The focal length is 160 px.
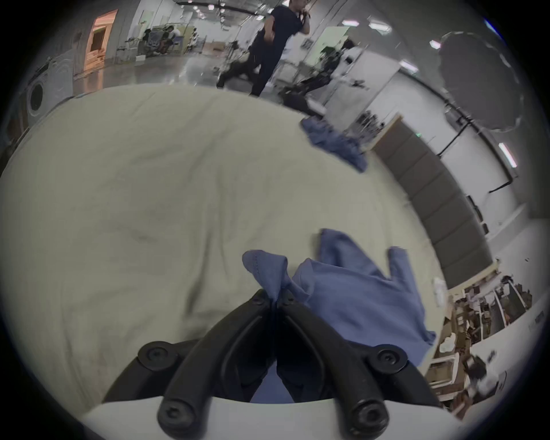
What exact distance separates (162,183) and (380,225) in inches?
19.71

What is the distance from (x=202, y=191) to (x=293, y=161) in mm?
222

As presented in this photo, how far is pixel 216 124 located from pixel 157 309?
35.7 centimetres

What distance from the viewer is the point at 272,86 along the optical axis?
244.2 centimetres

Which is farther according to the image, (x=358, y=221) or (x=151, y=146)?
(x=358, y=221)

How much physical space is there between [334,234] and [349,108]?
2.946 meters

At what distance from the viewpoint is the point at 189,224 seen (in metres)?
0.170

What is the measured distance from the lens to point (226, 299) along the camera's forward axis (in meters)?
0.146

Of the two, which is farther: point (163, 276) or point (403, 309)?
point (403, 309)

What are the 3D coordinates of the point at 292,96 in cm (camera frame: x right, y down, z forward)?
(22.9, -167.4, 176.8)

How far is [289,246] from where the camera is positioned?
0.717 ft

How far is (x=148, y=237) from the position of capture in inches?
5.47

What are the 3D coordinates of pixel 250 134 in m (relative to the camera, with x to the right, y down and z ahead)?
(-0.056, -0.199, 0.339)

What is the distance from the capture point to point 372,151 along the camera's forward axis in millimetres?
982

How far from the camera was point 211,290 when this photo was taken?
0.145 meters

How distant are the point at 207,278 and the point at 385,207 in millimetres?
595

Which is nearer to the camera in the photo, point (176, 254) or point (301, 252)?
point (176, 254)

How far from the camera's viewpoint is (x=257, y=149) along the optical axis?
315 mm

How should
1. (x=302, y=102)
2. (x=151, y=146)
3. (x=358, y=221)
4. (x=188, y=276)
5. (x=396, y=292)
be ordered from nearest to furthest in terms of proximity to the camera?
1. (x=188, y=276)
2. (x=151, y=146)
3. (x=396, y=292)
4. (x=358, y=221)
5. (x=302, y=102)

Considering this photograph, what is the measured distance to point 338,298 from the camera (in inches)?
7.17

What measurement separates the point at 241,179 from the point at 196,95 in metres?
0.397

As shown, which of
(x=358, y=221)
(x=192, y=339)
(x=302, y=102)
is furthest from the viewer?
(x=302, y=102)

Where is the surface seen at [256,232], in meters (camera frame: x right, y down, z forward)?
(-0.024, 0.015, 0.207)
